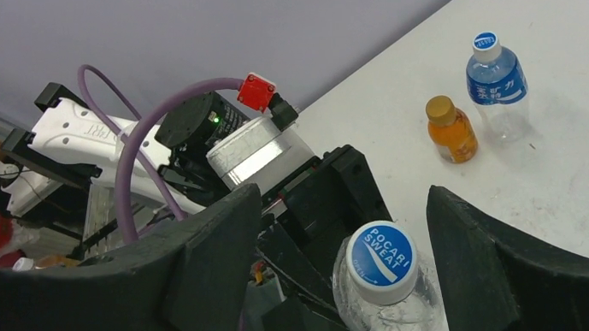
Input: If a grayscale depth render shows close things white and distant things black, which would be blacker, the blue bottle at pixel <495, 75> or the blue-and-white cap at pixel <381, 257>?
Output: the blue bottle
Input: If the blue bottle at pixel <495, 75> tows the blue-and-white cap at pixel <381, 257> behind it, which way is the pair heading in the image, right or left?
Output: right
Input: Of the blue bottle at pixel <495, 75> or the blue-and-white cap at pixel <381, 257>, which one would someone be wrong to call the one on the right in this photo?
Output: the blue-and-white cap
